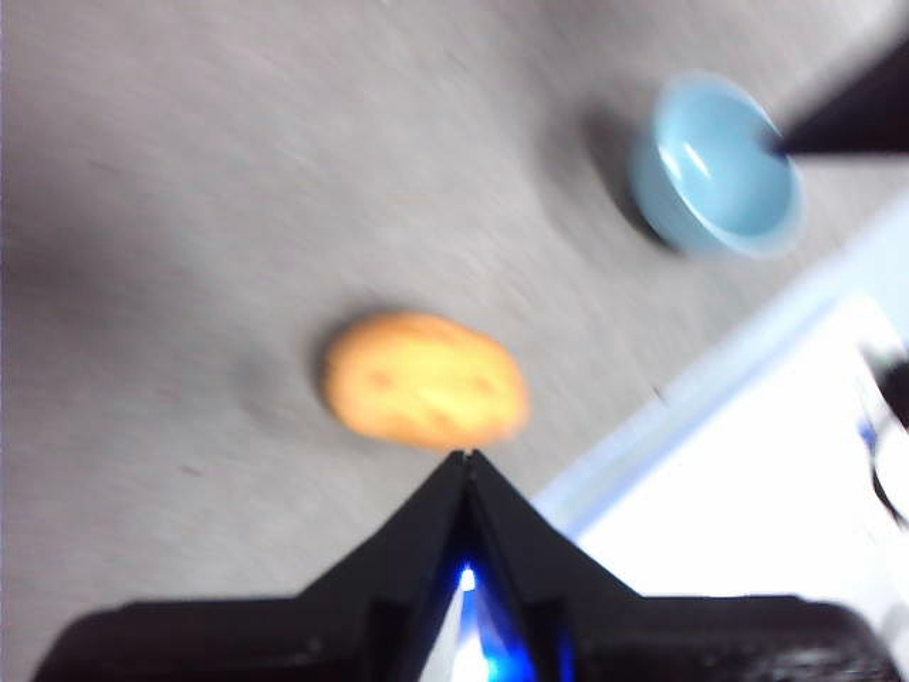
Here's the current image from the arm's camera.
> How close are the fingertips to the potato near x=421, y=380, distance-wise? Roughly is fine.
About 17 cm
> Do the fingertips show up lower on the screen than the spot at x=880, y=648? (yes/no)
No
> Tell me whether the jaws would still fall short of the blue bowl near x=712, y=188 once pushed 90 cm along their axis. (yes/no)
No
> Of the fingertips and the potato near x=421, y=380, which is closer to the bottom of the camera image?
The fingertips
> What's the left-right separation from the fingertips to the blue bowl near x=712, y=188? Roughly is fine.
Right by 18 cm
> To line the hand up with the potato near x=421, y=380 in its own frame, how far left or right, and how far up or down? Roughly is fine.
Left by 2 cm; down by 5 cm
